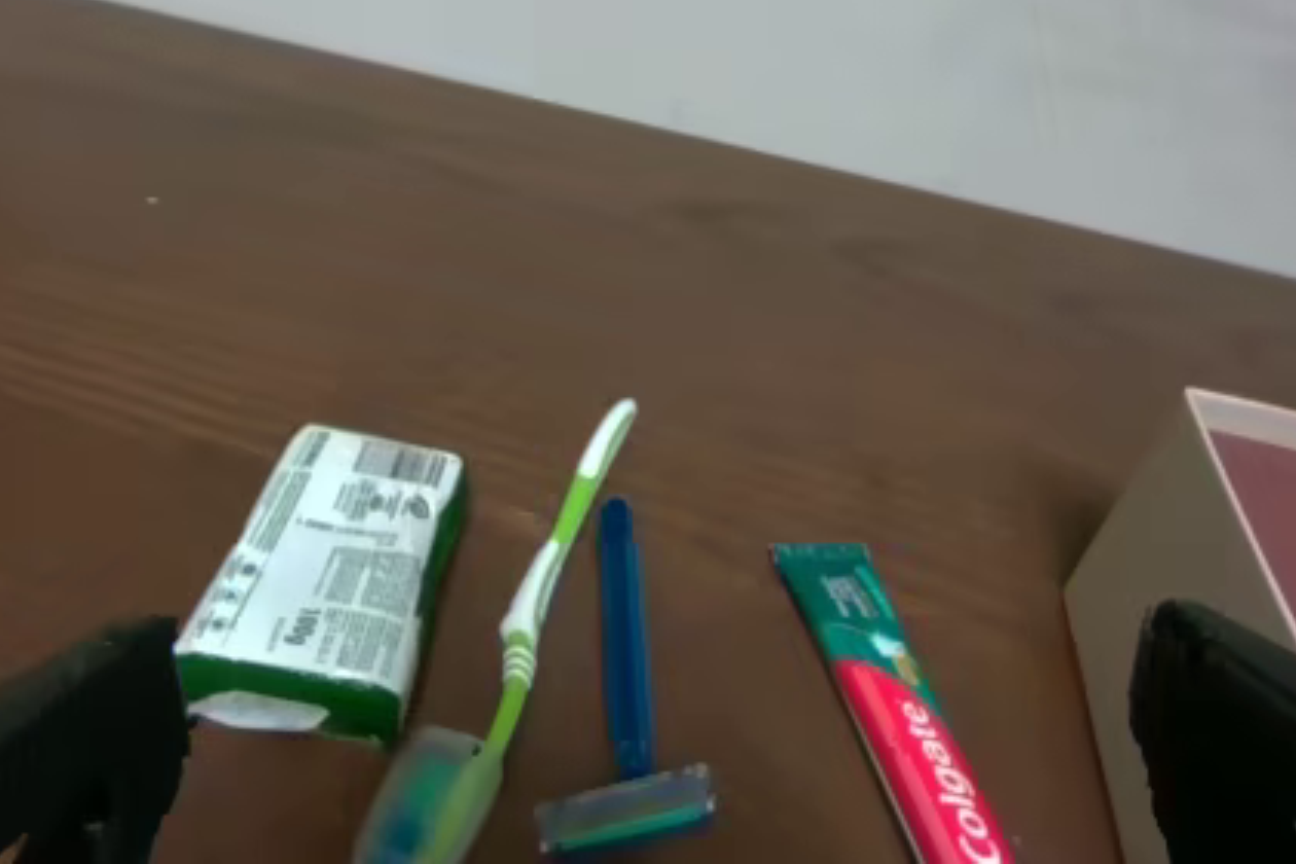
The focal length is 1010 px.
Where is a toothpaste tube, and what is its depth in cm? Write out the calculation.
Location: (908, 739)
Edges: (856, 722), (928, 688)
Apparent size = sqrt((928 - 856)^2 + (722 - 688)^2) = 80 px
Physical size: about 2.3 cm
Distance from the camera = focal length * physical size / apparent size = 1010 * 2.3 / 80 = 29.0 cm
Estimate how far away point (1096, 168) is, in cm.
59.1
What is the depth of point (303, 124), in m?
0.540
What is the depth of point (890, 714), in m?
0.273
